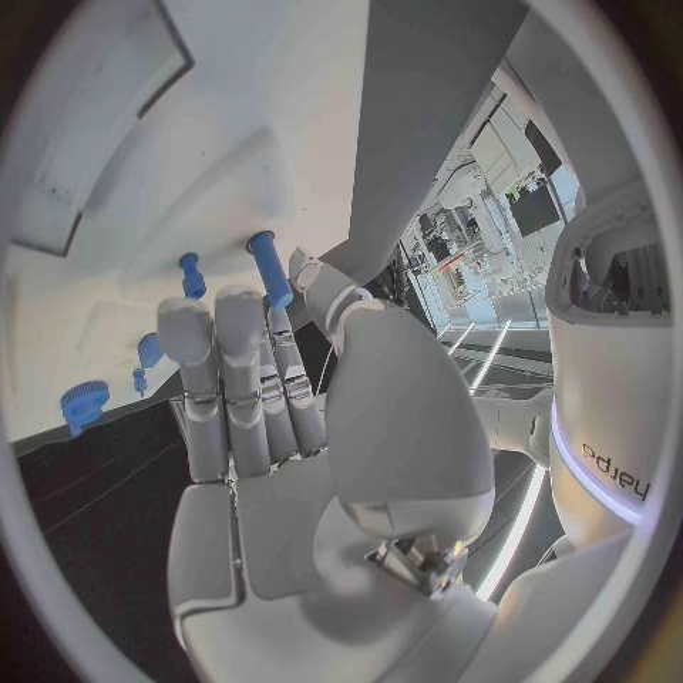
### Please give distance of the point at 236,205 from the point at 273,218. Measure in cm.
3.4 cm

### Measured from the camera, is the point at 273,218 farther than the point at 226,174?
yes

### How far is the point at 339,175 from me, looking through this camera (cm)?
12.2 cm

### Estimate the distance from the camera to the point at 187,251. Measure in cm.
8.8 cm

